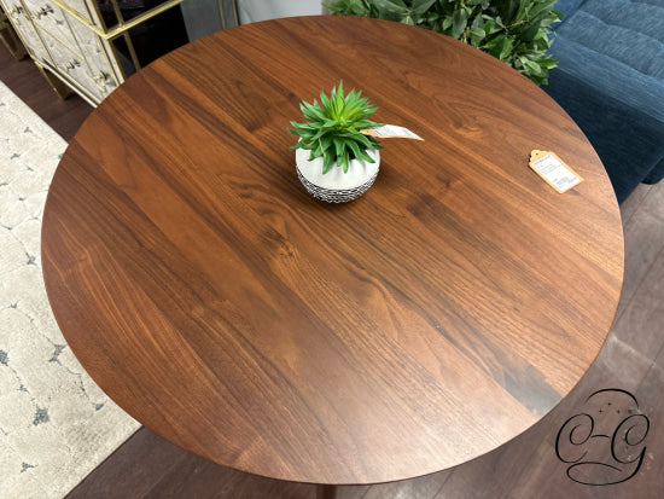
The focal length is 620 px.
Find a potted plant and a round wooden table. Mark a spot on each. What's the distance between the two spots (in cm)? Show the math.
Potted plant: pixel (337, 146), depth ≈ 92.2 cm
Round wooden table: pixel (322, 278), depth ≈ 94.9 cm
Gap across the image ≈ 19.9 cm
Depth gap = 94.9 − 92.2 = 2.7 cm
Straight-line distance = √(gap across the image² + depth gap²) = √(19.9² + 2.7²) = 20.1 cm
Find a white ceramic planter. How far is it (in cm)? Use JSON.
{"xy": [336, 177], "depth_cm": 96.6}
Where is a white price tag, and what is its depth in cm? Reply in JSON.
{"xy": [391, 132], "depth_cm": 101.3}
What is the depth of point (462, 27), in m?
1.372
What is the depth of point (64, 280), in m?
0.930
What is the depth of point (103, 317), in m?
0.904
